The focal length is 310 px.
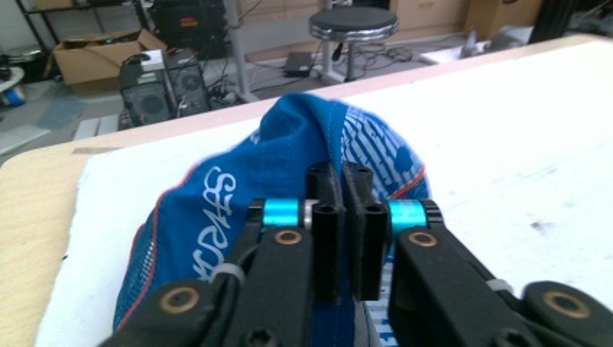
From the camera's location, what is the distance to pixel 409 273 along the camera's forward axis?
0.213ft

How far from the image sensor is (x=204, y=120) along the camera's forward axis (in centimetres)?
39.9

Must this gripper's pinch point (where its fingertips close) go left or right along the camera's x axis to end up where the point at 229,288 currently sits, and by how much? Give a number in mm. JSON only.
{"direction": "left", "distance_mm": 24}

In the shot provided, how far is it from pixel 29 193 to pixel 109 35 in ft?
8.230

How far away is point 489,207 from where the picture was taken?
23.5cm

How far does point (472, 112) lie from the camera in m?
0.356

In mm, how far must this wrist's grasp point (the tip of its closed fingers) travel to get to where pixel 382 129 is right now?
30

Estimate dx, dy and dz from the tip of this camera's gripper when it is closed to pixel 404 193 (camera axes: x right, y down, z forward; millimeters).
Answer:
(25, -1, -3)

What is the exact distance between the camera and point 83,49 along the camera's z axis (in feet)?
6.531

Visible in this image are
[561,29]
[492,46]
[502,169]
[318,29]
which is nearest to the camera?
[502,169]

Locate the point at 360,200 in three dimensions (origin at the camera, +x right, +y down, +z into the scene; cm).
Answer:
(1.5, 0.7, 8.7)

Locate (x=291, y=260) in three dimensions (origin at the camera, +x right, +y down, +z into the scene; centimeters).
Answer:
(-0.3, 1.8, 6.3)

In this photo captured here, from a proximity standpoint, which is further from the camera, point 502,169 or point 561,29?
point 561,29

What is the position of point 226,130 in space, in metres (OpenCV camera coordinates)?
(-0.088, -0.047, 0.343)

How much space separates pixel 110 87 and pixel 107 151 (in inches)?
86.44

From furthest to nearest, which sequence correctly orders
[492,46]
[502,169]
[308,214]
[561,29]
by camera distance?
1. [492,46]
2. [561,29]
3. [502,169]
4. [308,214]

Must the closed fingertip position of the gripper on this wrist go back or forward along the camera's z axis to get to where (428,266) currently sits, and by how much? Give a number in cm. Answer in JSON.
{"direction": "back", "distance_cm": 5.2}

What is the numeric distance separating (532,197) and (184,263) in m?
0.254

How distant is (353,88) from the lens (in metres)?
0.460

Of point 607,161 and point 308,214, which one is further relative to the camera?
point 607,161

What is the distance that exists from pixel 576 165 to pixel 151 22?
282.7 centimetres

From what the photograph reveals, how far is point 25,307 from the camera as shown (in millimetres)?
201

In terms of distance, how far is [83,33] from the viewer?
2.440 m

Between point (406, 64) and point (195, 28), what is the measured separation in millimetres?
1648

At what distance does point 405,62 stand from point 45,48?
2.689 metres

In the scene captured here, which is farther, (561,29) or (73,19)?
(73,19)

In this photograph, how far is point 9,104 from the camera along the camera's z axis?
2.023 m
